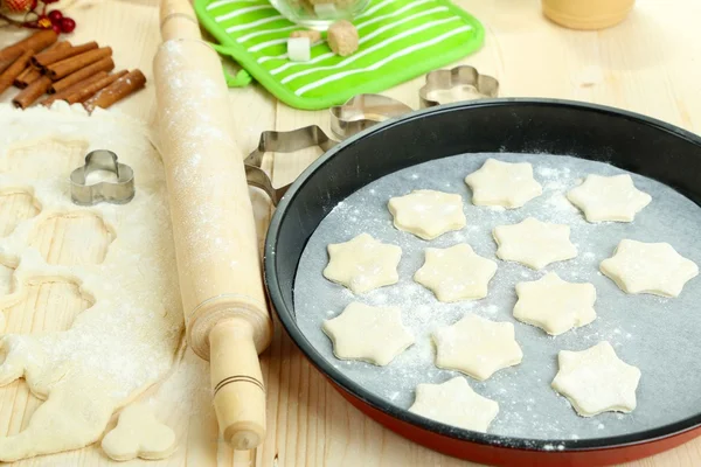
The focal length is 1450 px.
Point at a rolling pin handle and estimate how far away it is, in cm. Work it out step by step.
Location: (237, 384)
Endpoints: (229, 319), (245, 448)
Size in pixels = sqrt((245 - 229)**2 + (448 - 319)**2) = 130 px
Real size ~ 7.2 cm
Depth = focal length * real size / size in pixels = 1450 * 7.2 / 130 = 80.3 cm
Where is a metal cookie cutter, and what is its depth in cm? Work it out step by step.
Location: (282, 147)
Endpoints: (248, 181), (319, 127)
Size in pixels = sqrt((319 - 248)**2 + (181 - 127)**2) = 89 px
Real size ~ 6.3 cm
Depth = focal length * real size / size in pixels = 1450 * 6.3 / 89 = 102.6 cm
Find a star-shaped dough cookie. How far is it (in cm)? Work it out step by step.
Location: (649, 269)
Endpoints: (602, 262), (696, 274)
Size in pixels = sqrt((696 - 602)**2 + (274 - 262)**2) = 95 px
Real size ~ 6.0 cm
Depth = focal length * real size / size in pixels = 1450 * 6.0 / 95 = 91.6 cm
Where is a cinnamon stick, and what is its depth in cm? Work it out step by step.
Location: (76, 62)
Endpoints: (47, 74), (111, 49)
Size in pixels = sqrt((111 - 47)**2 + (74 - 49)**2) = 69 px
Real size ~ 5.2 cm
Depth = focal length * real size / size in pixels = 1450 * 5.2 / 69 = 109.3 cm
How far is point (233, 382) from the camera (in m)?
0.801
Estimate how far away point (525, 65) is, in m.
1.132
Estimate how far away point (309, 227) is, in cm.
93.9
